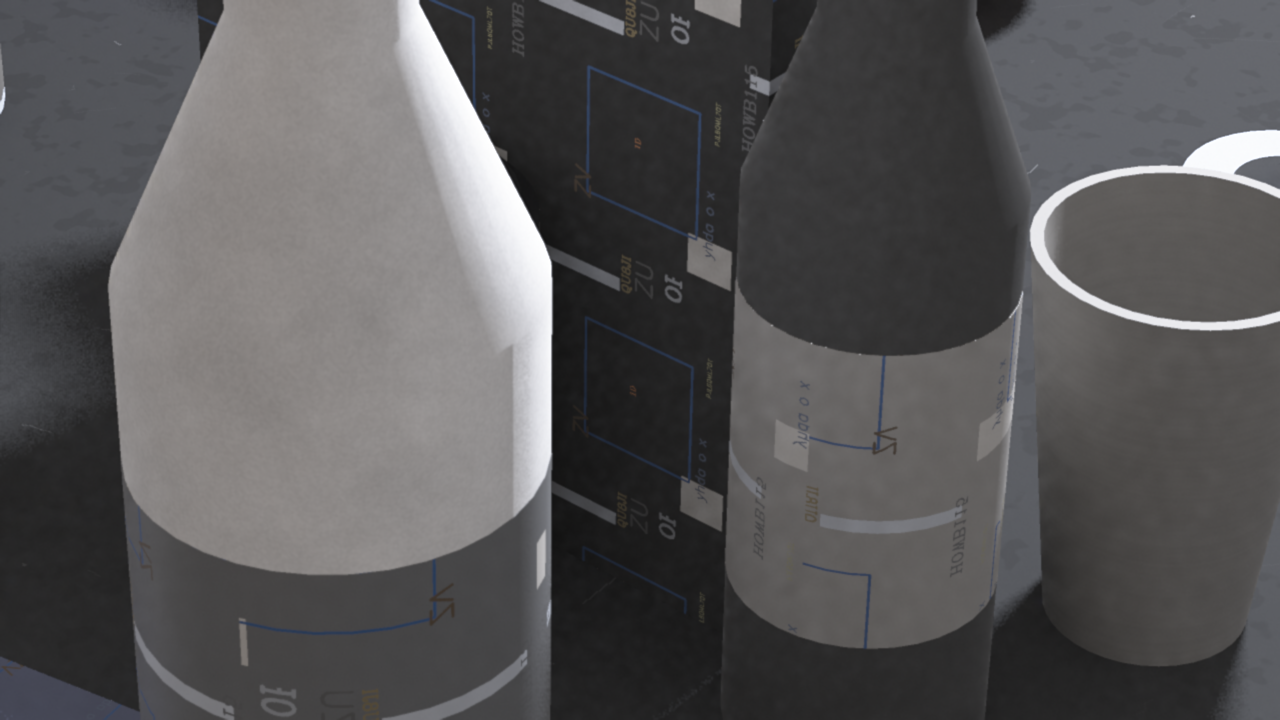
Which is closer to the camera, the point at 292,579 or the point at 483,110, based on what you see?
the point at 292,579

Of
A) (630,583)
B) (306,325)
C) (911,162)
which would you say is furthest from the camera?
(630,583)

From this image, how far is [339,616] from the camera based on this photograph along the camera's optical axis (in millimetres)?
618

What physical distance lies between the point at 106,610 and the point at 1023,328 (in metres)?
0.259

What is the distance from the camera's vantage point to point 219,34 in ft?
1.949

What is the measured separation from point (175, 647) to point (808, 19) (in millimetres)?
210

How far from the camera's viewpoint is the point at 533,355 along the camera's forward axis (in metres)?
0.617

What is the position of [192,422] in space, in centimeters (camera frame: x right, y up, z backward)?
(-7.4, -1.0, -60.3)

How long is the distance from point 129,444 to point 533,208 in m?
0.189

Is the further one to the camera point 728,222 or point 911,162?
point 728,222

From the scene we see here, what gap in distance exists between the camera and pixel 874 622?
77.3 cm

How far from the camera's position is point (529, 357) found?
615mm

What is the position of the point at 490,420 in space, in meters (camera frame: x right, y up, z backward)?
(-0.025, -0.010, -0.610)

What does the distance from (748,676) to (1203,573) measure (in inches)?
4.26

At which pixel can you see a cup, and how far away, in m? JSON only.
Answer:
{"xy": [1156, 407], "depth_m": 0.789}

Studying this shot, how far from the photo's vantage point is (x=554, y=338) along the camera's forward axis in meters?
0.838

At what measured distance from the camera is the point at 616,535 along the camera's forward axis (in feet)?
2.802

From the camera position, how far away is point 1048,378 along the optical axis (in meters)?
0.809
